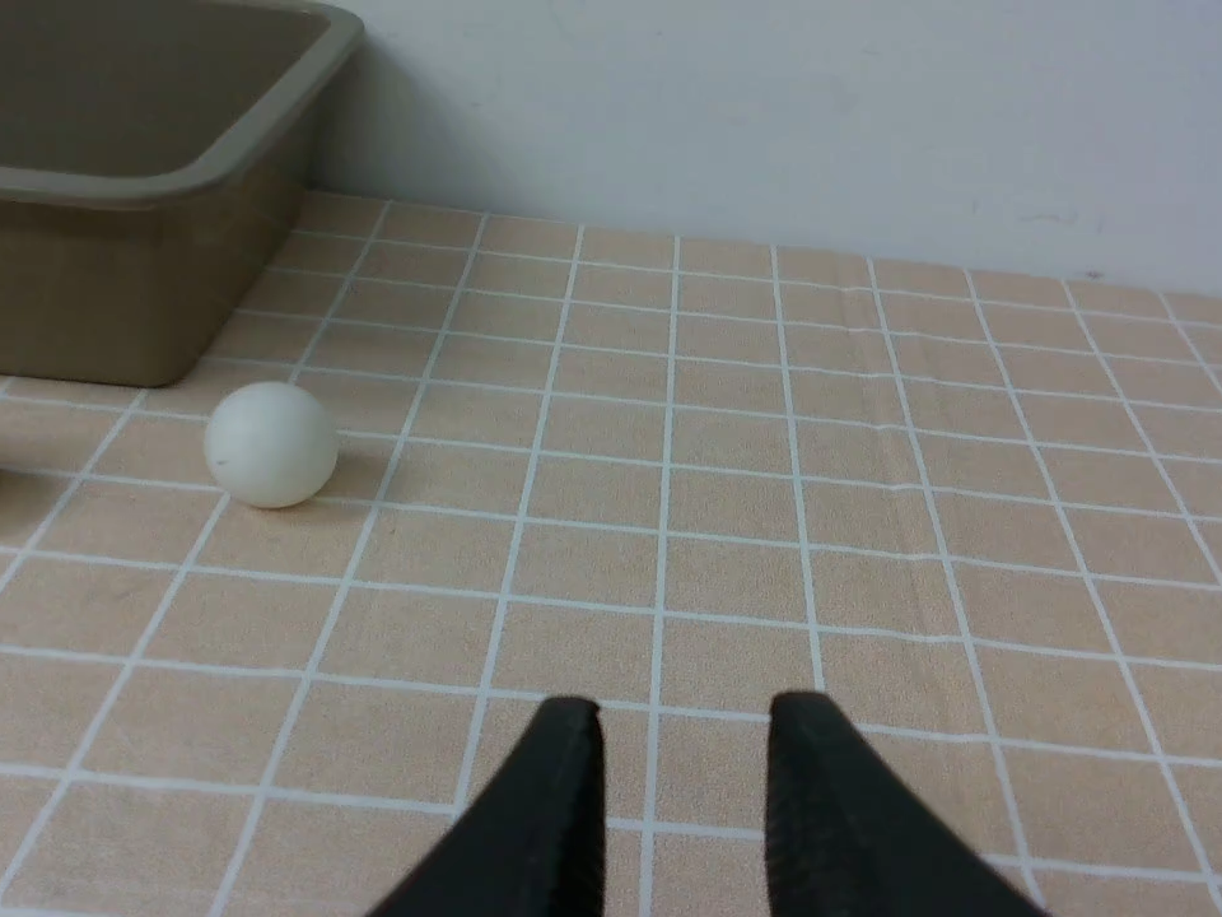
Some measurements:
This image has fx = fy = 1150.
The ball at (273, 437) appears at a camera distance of 36.1 centimetres.
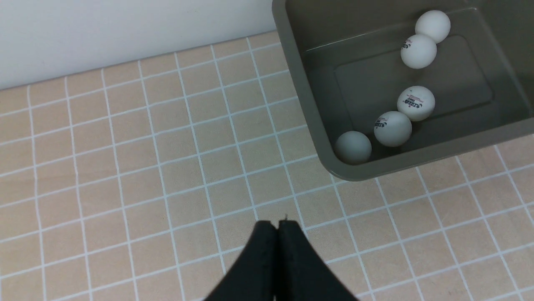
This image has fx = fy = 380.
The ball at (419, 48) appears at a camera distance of 43.8 centimetres.
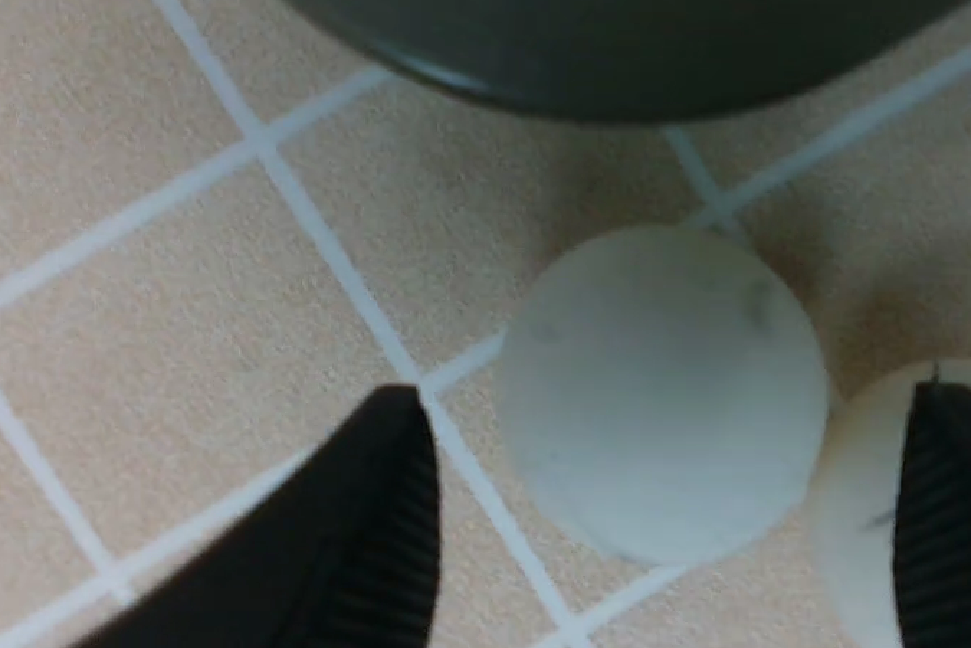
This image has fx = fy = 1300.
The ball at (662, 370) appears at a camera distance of 14.4 centimetres.
